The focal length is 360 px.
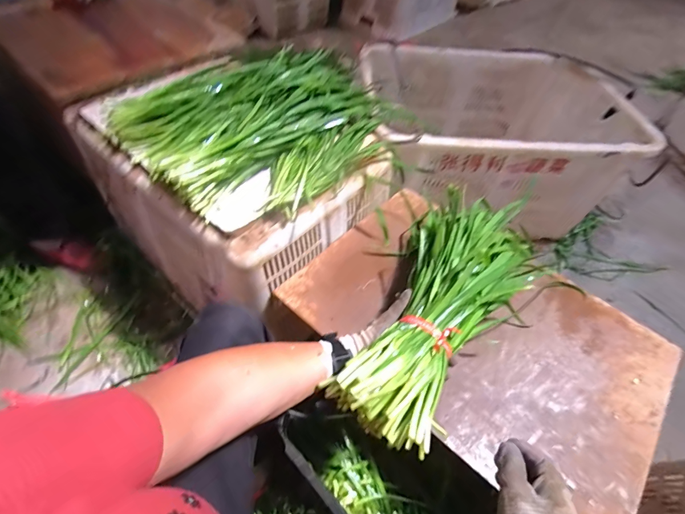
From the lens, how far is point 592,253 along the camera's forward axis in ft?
3.58

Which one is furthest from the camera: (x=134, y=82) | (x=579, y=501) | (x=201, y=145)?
(x=134, y=82)

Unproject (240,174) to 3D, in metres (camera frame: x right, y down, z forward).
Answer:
(-0.171, -0.137, 0.596)

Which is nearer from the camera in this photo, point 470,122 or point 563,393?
point 563,393

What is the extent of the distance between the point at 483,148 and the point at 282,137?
441 millimetres

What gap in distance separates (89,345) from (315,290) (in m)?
0.61

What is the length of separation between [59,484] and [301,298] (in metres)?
0.40

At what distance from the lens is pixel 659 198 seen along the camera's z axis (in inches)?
44.72

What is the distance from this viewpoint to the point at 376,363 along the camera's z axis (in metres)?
0.41

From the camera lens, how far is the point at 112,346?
818 millimetres

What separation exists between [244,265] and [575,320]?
1.780 ft

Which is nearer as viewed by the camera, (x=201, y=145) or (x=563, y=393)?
(x=563, y=393)

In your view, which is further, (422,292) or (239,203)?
(239,203)

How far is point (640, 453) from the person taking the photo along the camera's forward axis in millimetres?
470

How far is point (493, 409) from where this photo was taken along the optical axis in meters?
0.49

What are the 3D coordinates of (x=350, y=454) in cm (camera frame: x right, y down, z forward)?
(1.2, 31.4, 56.9)

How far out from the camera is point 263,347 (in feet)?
1.34

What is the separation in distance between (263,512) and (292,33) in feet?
6.69

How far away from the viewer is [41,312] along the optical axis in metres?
0.86

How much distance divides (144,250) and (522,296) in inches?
32.92

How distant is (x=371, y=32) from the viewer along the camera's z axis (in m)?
2.02

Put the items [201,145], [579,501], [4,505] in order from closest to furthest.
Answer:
[4,505], [579,501], [201,145]

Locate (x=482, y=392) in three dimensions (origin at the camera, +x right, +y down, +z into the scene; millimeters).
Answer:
(197, 191, 506)
